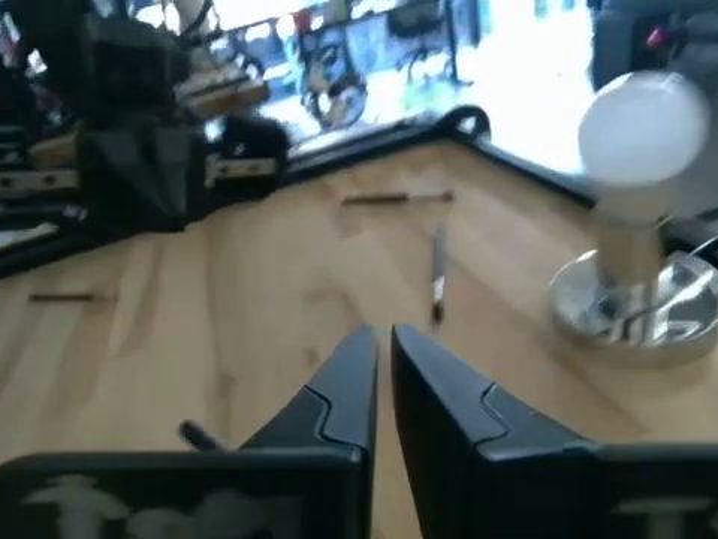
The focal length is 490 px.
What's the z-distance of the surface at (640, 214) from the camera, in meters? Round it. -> 0.26
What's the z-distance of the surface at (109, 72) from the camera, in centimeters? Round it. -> 27
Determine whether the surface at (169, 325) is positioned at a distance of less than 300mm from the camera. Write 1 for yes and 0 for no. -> 0
